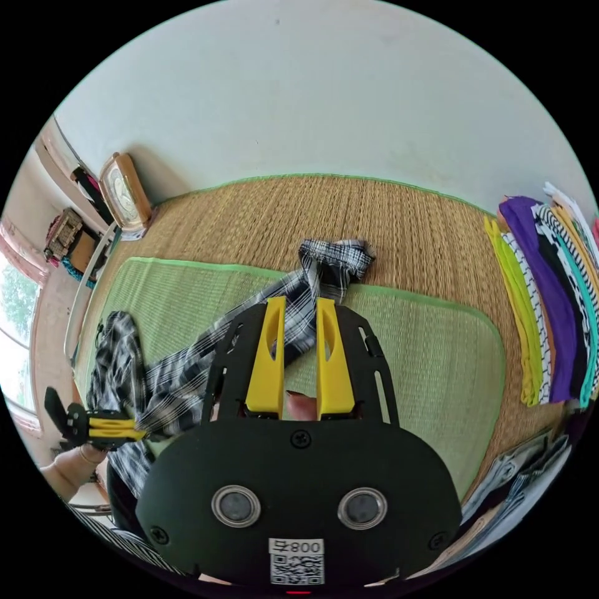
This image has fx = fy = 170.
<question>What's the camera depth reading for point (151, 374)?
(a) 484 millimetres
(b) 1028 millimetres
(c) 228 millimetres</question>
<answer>c</answer>
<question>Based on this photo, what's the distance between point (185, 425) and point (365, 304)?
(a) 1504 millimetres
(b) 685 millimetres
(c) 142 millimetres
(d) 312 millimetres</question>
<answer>d</answer>
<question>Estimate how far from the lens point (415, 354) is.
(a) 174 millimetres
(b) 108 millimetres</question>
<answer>a</answer>
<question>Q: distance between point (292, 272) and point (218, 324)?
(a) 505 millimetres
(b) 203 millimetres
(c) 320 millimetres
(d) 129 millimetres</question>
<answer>d</answer>
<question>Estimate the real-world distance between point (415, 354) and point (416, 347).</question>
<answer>7 millimetres</answer>
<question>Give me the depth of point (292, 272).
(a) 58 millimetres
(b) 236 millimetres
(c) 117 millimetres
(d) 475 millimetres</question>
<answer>b</answer>
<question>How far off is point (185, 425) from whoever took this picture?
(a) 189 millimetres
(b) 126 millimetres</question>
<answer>a</answer>
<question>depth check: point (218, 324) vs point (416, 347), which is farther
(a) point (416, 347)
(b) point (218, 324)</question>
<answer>b</answer>
